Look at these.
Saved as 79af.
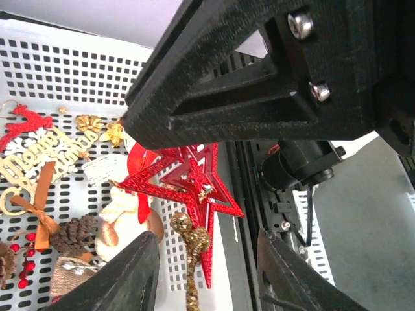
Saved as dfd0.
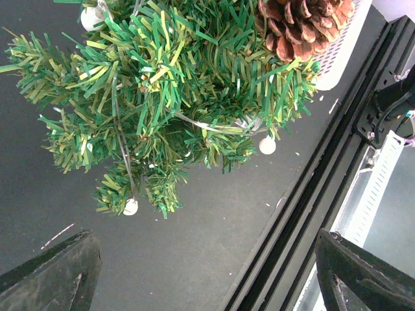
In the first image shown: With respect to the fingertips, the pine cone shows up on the left side of the frame.
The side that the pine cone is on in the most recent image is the right.
